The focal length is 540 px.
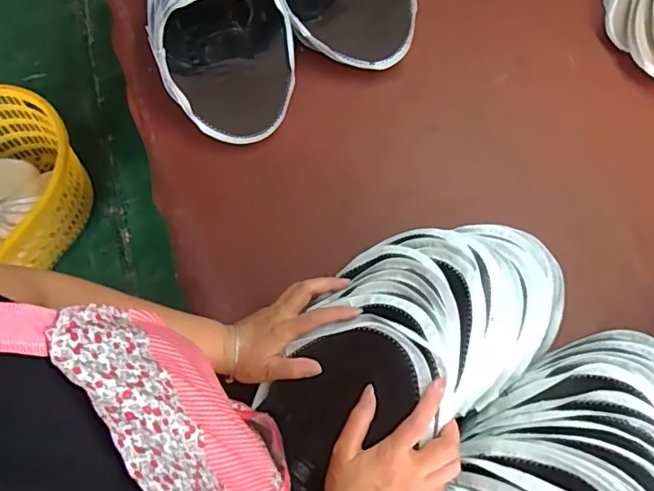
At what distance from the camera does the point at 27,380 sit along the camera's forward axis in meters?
0.259

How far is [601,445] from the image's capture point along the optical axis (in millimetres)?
539

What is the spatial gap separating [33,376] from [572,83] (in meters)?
0.816

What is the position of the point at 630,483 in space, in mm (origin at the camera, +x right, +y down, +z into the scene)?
(286, 221, 524)

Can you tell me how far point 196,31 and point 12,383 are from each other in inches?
27.69

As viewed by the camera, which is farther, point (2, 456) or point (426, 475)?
point (426, 475)

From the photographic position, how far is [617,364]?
57.9 cm

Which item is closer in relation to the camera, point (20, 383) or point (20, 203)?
point (20, 383)

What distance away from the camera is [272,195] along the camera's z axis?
0.834m

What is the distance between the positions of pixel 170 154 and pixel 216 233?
157 millimetres

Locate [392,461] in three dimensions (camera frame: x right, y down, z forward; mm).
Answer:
(62, 202, 528)

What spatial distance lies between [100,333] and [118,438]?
0.208 feet

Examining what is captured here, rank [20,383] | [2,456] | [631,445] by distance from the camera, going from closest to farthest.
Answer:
[2,456] → [20,383] → [631,445]

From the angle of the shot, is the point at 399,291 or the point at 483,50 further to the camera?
the point at 483,50

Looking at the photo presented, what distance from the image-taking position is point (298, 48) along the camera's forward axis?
2.844 ft

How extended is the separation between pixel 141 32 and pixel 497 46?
58.6cm

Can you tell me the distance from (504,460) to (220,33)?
709mm

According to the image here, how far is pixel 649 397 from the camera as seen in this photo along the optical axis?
0.564 metres

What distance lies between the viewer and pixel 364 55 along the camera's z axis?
816 millimetres

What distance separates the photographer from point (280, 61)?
79.9 cm

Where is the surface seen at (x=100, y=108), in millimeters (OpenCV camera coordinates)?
(-718, -440, 1683)

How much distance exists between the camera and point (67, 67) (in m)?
1.724

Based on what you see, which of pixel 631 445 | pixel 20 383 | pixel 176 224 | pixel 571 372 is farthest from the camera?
pixel 176 224
